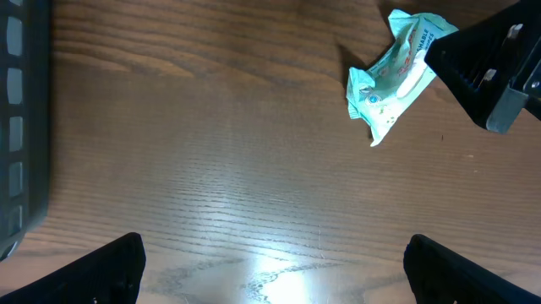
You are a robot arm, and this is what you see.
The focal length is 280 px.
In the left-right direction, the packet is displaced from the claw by 98 mm right.
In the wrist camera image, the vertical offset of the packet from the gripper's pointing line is 18 mm up.
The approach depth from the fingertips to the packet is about 167 mm.
